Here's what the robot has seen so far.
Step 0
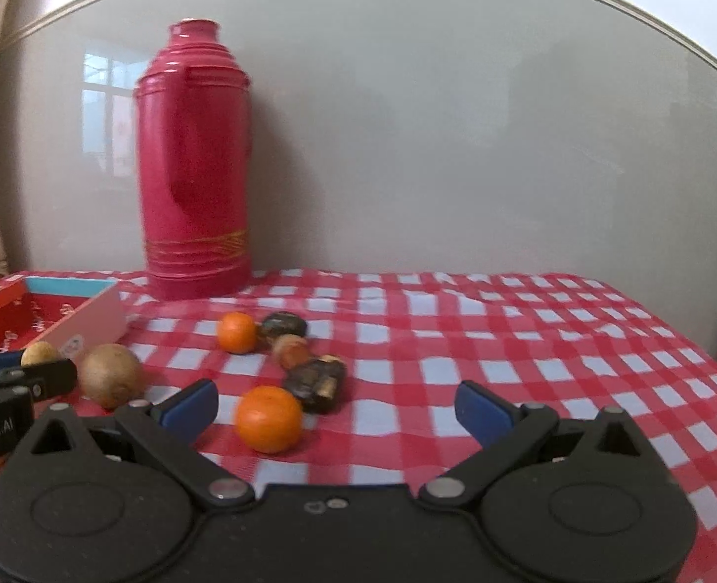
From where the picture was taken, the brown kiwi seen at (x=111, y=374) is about 22 centimetres away.
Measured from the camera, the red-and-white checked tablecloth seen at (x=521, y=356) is 33 centimetres away.
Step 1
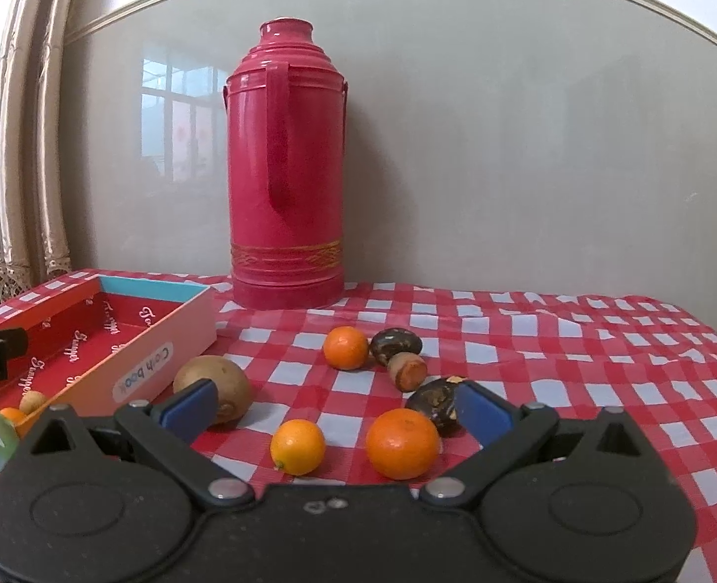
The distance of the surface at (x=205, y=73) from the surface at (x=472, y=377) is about 61 centimetres.
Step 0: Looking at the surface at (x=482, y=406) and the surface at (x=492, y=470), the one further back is the surface at (x=482, y=406).
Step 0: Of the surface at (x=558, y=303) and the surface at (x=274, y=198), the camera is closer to the surface at (x=558, y=303).
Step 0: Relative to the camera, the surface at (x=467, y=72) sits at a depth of 48 centimetres.
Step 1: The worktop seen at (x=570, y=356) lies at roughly 34 centimetres from the camera.
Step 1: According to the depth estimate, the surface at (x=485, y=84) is 46 centimetres from the camera.
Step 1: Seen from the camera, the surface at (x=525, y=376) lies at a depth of 30 centimetres.
